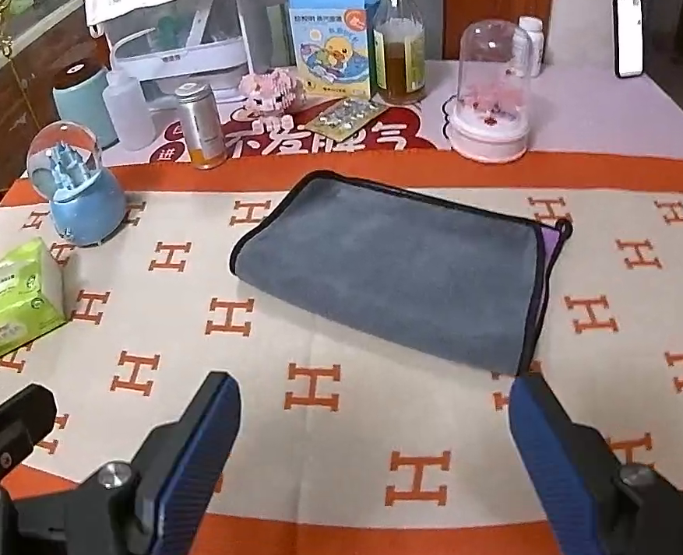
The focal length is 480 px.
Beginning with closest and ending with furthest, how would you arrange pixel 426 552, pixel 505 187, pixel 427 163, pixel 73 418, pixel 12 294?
pixel 426 552
pixel 73 418
pixel 12 294
pixel 505 187
pixel 427 163

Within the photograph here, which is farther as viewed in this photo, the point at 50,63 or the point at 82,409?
the point at 50,63

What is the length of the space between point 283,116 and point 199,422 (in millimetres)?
624

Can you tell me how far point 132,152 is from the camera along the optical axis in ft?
2.261

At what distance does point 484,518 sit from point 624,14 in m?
0.844

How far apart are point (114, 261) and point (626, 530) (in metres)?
0.565

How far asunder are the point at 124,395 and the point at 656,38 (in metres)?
3.720

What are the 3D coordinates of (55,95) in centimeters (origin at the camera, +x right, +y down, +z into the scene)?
(-46.8, -28.5, 62.9)

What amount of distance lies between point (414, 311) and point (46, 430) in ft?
1.074

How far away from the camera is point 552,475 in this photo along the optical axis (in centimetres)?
9.7

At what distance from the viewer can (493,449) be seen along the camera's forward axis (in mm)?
348

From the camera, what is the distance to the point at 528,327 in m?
0.391

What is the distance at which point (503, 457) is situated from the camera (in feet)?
1.120

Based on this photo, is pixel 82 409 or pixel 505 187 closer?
pixel 82 409

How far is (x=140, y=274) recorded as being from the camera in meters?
0.510

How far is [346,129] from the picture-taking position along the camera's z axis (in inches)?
25.62

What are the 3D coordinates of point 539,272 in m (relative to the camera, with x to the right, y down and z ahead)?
(0.191, -0.004, 0.434)

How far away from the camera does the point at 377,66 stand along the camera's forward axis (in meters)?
0.669

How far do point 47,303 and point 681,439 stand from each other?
626 millimetres

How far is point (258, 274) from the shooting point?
0.463 metres

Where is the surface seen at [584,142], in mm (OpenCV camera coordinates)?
(346, -192, 597)

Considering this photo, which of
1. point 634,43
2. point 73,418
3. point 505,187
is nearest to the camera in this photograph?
point 73,418

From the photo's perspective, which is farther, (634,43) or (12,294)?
(634,43)
